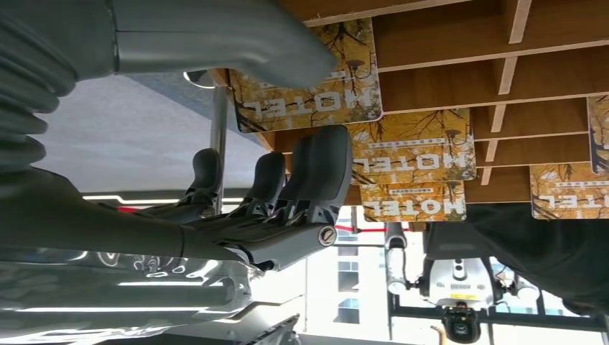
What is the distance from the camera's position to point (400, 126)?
0.166 meters

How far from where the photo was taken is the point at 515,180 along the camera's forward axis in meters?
0.202

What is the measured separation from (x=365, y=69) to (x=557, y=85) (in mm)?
82

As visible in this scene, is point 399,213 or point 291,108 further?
point 399,213

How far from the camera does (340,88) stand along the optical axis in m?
0.134

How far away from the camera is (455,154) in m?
0.162

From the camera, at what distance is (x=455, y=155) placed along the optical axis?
162mm

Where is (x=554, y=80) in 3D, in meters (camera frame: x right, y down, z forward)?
(0.106, -0.039, 0.135)

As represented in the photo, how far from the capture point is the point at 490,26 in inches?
4.82

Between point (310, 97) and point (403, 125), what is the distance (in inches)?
2.23

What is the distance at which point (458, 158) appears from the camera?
0.532 ft

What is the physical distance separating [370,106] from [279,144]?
0.065 meters

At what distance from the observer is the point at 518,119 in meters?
0.157

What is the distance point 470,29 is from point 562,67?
48 millimetres

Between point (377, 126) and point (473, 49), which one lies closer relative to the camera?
point (473, 49)

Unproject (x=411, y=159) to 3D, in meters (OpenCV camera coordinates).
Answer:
(0.055, -0.006, 0.166)

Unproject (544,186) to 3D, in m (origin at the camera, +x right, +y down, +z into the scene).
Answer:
(0.146, 0.009, 0.194)

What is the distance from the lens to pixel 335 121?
0.443ft

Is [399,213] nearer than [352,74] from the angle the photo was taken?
No

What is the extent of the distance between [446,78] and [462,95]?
0.035ft
